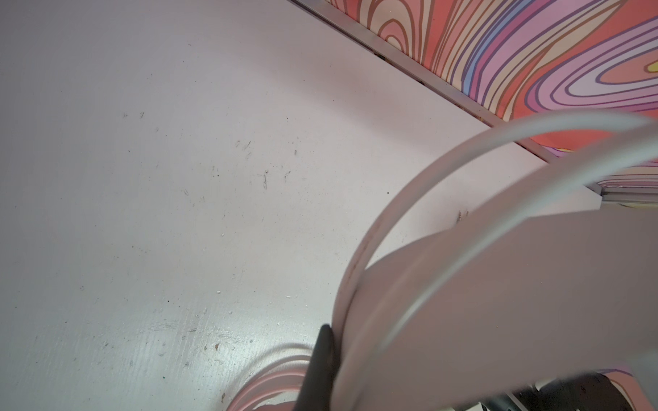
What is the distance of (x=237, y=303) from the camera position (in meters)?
0.31

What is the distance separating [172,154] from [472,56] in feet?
1.39

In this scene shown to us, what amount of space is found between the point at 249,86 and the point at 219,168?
0.10m

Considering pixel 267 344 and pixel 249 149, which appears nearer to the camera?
pixel 249 149

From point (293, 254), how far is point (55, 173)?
0.820ft

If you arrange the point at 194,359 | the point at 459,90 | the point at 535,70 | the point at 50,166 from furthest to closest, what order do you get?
the point at 459,90
the point at 535,70
the point at 194,359
the point at 50,166

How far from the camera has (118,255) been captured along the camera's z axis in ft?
0.87

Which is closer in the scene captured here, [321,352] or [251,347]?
[321,352]

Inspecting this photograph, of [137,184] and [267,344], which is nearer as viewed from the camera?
[137,184]

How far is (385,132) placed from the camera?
362 millimetres

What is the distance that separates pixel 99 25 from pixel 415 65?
39.7cm

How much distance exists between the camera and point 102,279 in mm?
263

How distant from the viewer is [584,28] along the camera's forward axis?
268 millimetres

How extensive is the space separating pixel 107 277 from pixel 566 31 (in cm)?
58.1

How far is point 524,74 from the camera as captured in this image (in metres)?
0.36

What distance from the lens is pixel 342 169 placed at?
1.127 feet

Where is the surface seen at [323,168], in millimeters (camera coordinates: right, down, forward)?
(-7, -48, 334)

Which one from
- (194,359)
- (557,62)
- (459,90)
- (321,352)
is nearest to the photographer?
(321,352)

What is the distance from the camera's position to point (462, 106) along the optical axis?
42.7 cm

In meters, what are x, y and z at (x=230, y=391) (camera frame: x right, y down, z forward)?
(-0.124, 0.221, 0.315)

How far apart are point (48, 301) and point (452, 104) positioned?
564 millimetres

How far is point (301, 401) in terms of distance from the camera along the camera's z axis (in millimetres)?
62

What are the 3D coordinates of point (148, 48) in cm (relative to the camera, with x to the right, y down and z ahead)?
(-18.8, -15.4, 26.0)
